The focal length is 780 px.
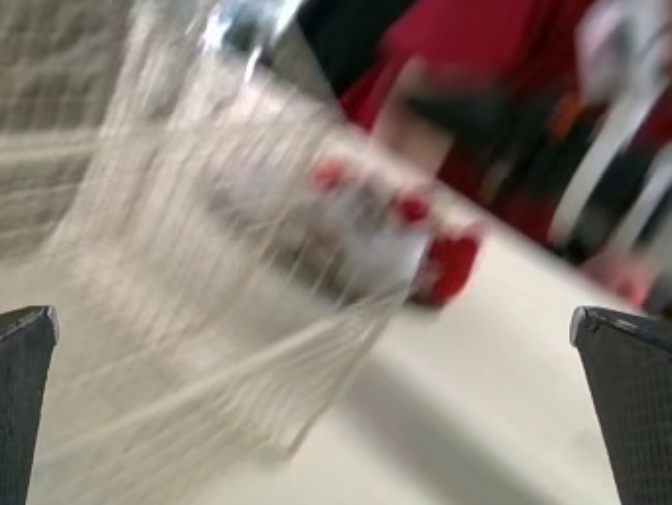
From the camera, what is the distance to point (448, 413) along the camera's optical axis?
1.470ft

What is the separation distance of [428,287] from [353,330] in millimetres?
199

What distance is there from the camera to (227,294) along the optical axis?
1.410 feet

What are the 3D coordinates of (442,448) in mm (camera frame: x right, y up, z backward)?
(56, -104, -416)

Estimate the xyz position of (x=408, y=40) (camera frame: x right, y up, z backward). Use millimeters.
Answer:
(88, 264, -976)

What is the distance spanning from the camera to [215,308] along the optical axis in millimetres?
414

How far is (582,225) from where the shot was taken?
34.6cm

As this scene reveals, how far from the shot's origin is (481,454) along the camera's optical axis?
43.1 cm

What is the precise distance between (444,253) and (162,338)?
20.9cm

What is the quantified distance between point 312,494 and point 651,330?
0.27m

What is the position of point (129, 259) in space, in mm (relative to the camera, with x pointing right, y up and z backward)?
(-113, -3, -408)

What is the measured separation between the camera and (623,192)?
33.8cm

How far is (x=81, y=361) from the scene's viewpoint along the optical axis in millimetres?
329

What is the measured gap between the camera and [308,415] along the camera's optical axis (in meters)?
0.38

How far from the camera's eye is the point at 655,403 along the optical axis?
0.09 meters

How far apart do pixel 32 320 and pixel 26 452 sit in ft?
0.05

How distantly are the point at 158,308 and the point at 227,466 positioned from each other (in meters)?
0.10
